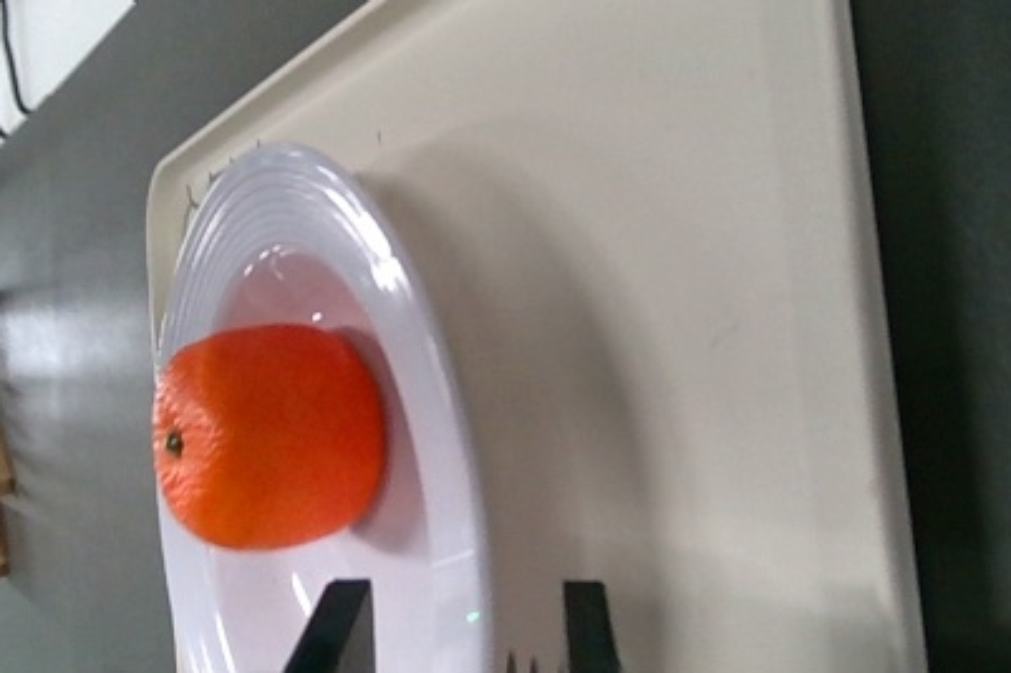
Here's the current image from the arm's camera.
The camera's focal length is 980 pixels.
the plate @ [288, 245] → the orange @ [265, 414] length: 0.05 m
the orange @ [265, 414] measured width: 0.07 m
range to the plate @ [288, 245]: 0.29 m
